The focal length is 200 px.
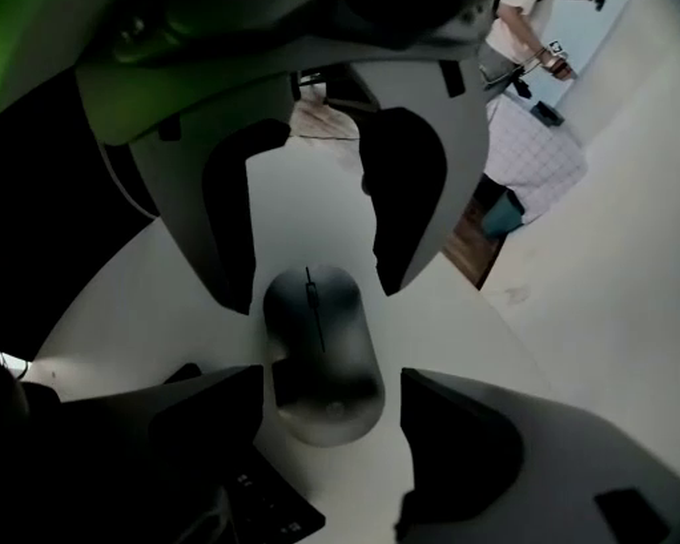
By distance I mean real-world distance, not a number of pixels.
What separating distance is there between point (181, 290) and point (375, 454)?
0.167 meters

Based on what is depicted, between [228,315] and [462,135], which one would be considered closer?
[462,135]

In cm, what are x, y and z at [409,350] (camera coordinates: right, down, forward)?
(4.7, 5.3, 12.7)

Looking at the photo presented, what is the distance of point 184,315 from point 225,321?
0.031 metres

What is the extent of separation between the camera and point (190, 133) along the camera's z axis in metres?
0.050

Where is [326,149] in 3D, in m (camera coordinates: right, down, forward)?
(-0.098, -0.967, 1.447)

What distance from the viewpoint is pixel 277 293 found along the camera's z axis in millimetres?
109

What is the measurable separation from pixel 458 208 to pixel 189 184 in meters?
0.120

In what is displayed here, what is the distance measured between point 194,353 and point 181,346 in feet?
0.036

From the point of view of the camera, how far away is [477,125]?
63mm

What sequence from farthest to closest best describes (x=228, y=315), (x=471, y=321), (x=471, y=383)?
(x=471, y=321), (x=228, y=315), (x=471, y=383)

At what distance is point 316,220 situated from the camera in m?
0.154

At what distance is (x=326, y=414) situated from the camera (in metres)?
0.079

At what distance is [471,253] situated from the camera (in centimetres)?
113.3

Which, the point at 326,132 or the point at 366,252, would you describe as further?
the point at 326,132

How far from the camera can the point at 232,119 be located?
52 millimetres

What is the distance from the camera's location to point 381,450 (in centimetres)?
9.9
